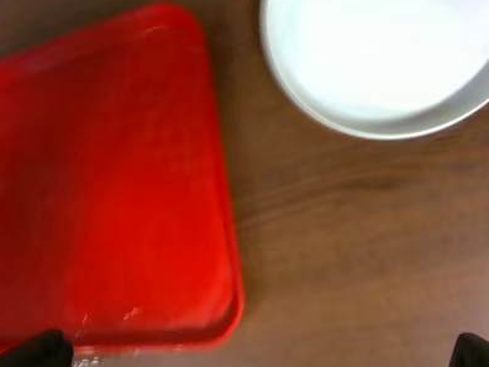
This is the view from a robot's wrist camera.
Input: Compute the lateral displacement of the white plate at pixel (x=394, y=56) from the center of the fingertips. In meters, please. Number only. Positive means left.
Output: -0.101
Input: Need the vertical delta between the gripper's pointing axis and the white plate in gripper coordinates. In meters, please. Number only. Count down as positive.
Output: -0.048
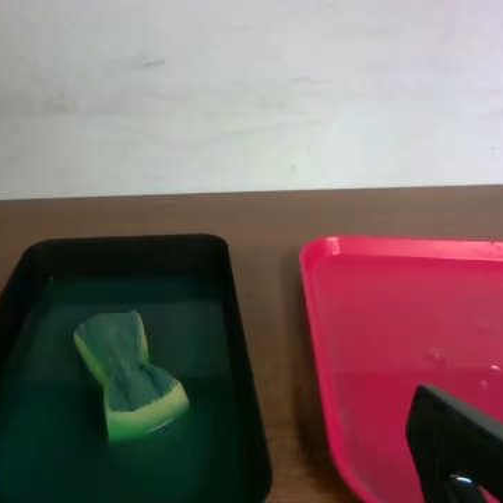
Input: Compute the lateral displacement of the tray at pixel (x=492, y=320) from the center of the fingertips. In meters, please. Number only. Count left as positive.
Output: -0.254
